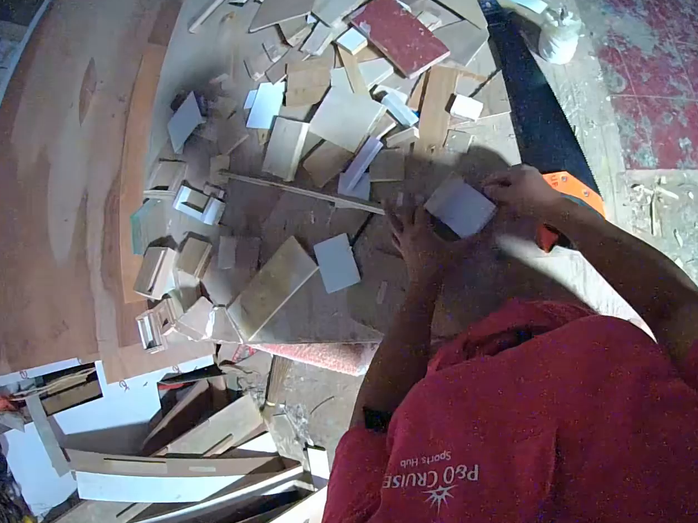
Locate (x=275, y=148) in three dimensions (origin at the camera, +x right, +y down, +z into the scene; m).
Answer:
(-0.148, -0.216, 0.628)

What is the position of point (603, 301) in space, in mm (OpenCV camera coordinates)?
(405, 58, 437)

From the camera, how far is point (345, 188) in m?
0.590

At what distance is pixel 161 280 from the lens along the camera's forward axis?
71.5 cm

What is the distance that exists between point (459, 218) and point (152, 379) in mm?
1457

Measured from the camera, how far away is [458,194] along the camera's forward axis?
0.510 m

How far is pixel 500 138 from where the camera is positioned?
1.644ft

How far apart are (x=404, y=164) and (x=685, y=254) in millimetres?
1234

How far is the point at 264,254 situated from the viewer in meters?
0.669

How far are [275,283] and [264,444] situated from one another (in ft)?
4.099

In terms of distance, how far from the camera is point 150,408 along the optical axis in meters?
1.332

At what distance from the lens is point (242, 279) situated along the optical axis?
0.692m

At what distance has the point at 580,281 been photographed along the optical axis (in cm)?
45.4

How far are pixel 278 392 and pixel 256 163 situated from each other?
1.208m

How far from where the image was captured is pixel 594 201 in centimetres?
42.4

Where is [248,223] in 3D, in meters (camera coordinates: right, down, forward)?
(-0.209, -0.079, 0.684)

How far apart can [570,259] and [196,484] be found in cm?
168.8
